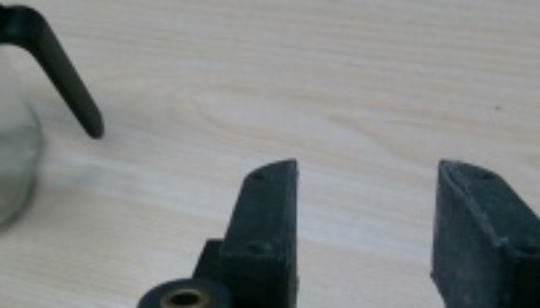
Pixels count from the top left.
Measured from the camera, is point (346, 92) farther than point (169, 269)? Answer yes or no.
Answer:
yes
which one is more distant point (116, 228) or point (485, 95)
Answer:
point (485, 95)
From the camera's point of view, is point (343, 156) more than 380 millimeters away? Answer yes or no.
Answer:
no
I'm checking: point (105, 170) further than 500 millimeters from the camera? Answer yes or no.
Answer:
no
How far is point (14, 261) from me, looking through this camera?
Answer:
227 millimeters
